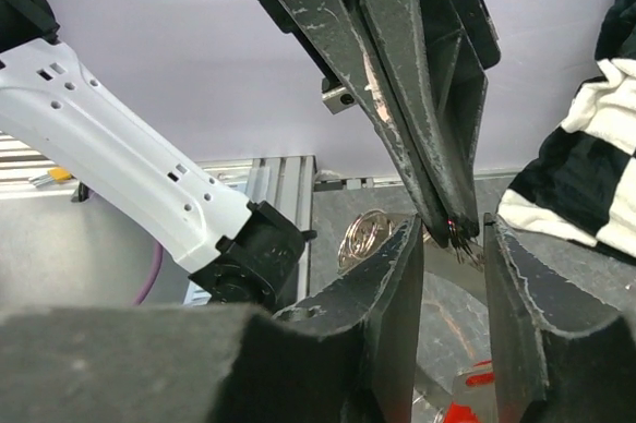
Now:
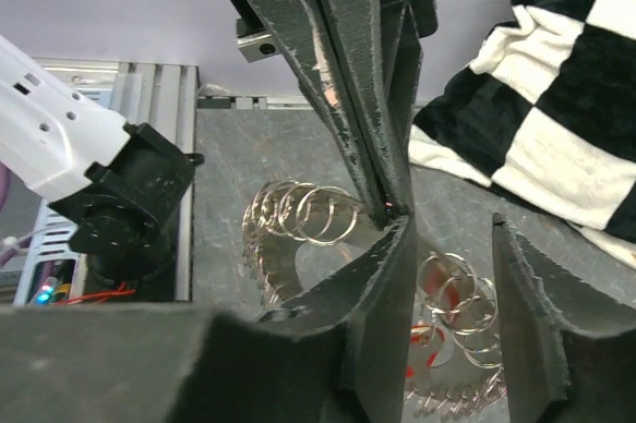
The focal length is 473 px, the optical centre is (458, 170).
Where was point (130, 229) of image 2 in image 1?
[250, 296]
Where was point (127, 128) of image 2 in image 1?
[249, 205]
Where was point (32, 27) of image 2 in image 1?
[190, 138]
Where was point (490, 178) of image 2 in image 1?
[594, 237]
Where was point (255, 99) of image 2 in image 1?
[363, 180]
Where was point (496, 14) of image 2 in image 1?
[584, 73]
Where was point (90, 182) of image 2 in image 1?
[219, 253]
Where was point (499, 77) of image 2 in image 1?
[592, 133]
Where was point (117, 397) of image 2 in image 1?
on the gripper
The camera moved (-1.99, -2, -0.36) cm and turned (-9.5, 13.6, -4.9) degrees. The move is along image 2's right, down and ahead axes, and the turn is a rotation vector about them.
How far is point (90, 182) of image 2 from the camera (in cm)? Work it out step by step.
Same point in image 1: (219, 253)
Lens distortion: small
With the camera's turn undone = (219, 253) rotated by (9.5, -13.6, 4.9) degrees = (56, 152)
Parallax in x = 56 - 90 = -34 px
Pixels from centre = 56 - 458 = -402 px
Depth = (focal length · move right - pixels from centre · move ahead) / parallax = (473 · (-1.99) - (-402) · (-0.36)) / (-34) = (-941.27 - 144.72) / (-34) = -1085.99 / (-34) = 31.9 cm
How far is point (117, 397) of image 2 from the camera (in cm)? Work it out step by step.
Same point in image 1: it moves with the camera, so can't triangulate
Depth ≈ 3.0 cm
